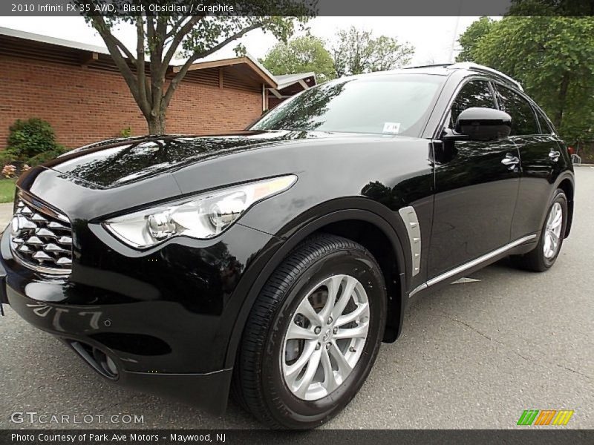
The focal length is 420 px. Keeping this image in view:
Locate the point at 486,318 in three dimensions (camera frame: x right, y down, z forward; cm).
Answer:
(140, 71, 311)

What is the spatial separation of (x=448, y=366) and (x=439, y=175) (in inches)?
43.8

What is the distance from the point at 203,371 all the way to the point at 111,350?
0.33m

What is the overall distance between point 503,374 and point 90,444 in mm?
2133

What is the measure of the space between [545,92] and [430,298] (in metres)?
26.0

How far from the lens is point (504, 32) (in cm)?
2516

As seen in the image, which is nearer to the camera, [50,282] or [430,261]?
[50,282]

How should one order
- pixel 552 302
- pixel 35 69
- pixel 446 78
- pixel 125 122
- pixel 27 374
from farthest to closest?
1. pixel 125 122
2. pixel 35 69
3. pixel 552 302
4. pixel 446 78
5. pixel 27 374

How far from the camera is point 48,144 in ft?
35.0

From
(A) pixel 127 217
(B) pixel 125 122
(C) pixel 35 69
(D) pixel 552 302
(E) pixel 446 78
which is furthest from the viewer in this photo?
(B) pixel 125 122

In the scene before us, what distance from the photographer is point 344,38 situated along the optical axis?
2141 inches

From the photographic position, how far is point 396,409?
81.7 inches

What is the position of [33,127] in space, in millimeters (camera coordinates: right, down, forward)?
(-6603, -2393, 10609)

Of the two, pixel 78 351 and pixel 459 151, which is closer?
pixel 78 351

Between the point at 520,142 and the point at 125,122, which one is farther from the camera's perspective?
the point at 125,122

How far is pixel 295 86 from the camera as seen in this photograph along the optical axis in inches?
816

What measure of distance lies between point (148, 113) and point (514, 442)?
11.0 meters

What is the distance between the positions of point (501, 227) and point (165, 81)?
13450mm

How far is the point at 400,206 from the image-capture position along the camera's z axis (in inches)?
81.9

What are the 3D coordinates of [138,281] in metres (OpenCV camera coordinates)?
(-0.53, 0.20, 1.41)

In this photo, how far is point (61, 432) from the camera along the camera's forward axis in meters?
1.85

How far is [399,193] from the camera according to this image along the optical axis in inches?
81.8

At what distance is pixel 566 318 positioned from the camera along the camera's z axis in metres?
3.14
